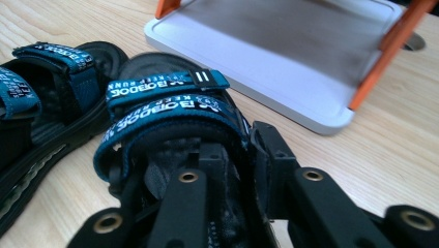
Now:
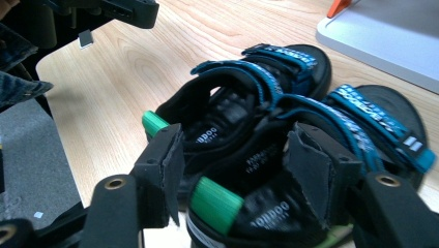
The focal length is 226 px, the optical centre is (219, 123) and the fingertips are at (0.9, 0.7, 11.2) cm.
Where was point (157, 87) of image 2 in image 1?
out of view
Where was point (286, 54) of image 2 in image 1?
[54, 51]
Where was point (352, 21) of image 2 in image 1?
[180, 24]
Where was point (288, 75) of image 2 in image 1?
[62, 75]
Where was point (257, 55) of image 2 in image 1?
[26, 54]
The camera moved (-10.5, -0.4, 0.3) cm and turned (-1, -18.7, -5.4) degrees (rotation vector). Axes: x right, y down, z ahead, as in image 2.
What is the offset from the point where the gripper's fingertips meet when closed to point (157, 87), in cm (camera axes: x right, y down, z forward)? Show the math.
Same point in image 1: out of view, so can't triangulate
Depth ≈ 27.5 cm
Right of the camera = (x - centre x) × depth / focal length = (157 - 219) × 27.5 / 226 = -7.5 cm
Down from the camera = (y - centre y) × depth / focal length = (87 - 123) × 27.5 / 226 = -4.4 cm
Offset = (right, down, depth) - fingertips = (-7.5, -4.4, 27.5) - (0.9, 0.7, 11.2) = (-8.4, -5.1, 16.3) cm
Would the fingertips close on that exact spot? no
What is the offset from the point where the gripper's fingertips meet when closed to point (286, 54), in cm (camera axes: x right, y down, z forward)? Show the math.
Same point in image 1: (54, 51)
Lens distortion: small
With the camera's turn undone = (54, 51) rotated by (1, 18.7, 5.4) degrees = (154, 48)
Disparity in x = 154 - 286 = -132 px
Pixels from centre = 154 - 219 = -65 px
Depth = (focal length × move right - pixels from centre × move ahead) / disparity = (226 × (-10.5) - (-65) × 0.3) / (-132) = (-2373 - (-19.5)) / (-132) = -2353.5 / (-132) = 17.8 cm
Right of the camera = (x - centre x) × depth / focal length = (286 - 219) × 17.8 / 226 = 5.3 cm
Down from the camera = (y - centre y) × depth / focal length = (54 - 123) × 17.8 / 226 = -5.4 cm
Offset = (right, down, depth) - fingertips = (5.3, -5.4, 17.8) - (0.9, 0.7, 11.2) = (4.4, -6.1, 6.6) cm
Would the fingertips close on that exact spot? no
